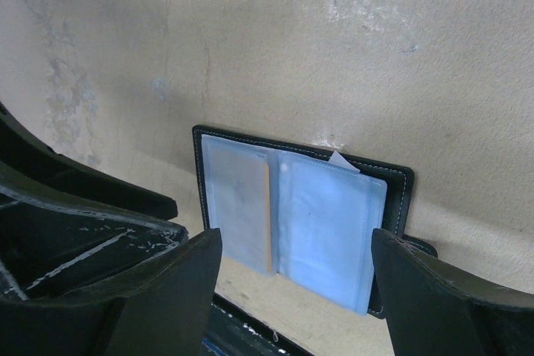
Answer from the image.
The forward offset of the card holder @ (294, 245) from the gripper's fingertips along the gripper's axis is 35 millimetres.
